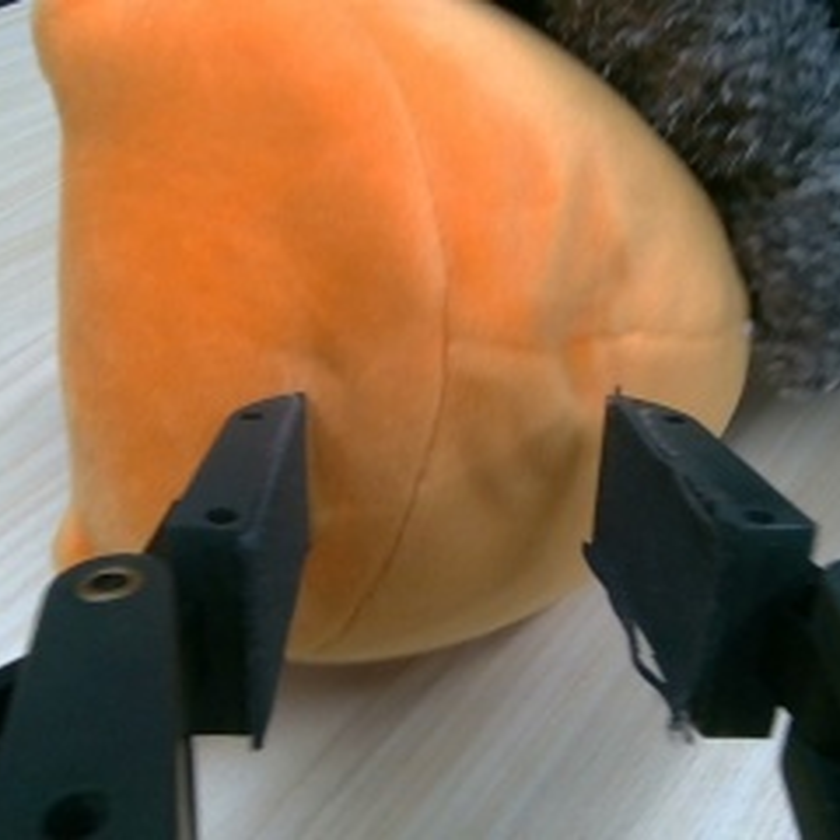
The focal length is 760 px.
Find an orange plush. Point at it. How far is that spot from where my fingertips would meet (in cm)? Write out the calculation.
Where the fingertips would meet: pixel (461, 463), depth ~ 11.2 cm
Orange plush: pixel (390, 225), depth ~ 11.4 cm
Forward = object depth - fingertip depth = 11.4 - 11.2 = 0.2 cm
Right of the fingertips ~ -1.0 cm
Down from the fingertips ~ -3.6 cm
Distance = sqrt(forward**2 + right**2 + down**2) = sqrt(0.2**2 + (-1.0)**2 + (-3.6)**2) = 3.7 cm
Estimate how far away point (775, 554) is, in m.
0.072
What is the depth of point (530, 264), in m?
0.118
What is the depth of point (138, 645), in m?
0.061
